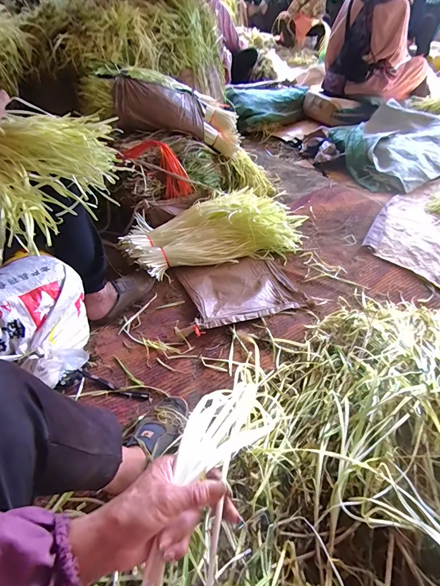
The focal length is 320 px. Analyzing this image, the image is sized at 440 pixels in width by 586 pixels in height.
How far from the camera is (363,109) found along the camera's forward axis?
6.889 ft

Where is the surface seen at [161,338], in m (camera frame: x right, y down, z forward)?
(-0.164, 0.130, 0.885)

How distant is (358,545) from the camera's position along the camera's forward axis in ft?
1.602

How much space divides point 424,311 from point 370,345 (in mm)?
245

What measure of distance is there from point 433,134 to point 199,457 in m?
2.107

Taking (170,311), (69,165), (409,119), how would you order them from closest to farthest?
(69,165), (170,311), (409,119)

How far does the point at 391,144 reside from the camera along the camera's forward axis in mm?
1589

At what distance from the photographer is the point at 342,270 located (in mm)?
1097

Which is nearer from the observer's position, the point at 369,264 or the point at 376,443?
the point at 376,443

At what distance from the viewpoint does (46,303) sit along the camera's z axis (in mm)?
695

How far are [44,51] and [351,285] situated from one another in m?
1.563

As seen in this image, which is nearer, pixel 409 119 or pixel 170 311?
pixel 170 311

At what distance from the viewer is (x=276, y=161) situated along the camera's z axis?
1.769 metres

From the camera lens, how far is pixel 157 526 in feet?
0.848

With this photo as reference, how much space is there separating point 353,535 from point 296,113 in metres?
2.474

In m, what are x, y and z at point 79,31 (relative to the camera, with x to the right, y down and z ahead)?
(-0.547, -1.012, 1.227)

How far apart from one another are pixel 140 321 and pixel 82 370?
0.218 meters

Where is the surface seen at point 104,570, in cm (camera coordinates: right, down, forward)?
(-9.2, 22.2, 25.0)

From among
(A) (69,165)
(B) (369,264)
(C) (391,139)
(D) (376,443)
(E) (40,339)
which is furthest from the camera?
(C) (391,139)

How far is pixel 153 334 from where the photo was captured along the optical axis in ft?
2.924

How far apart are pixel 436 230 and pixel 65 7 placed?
176.9cm

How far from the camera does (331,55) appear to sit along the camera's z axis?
2.168m

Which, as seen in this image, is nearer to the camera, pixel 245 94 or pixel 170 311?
pixel 170 311
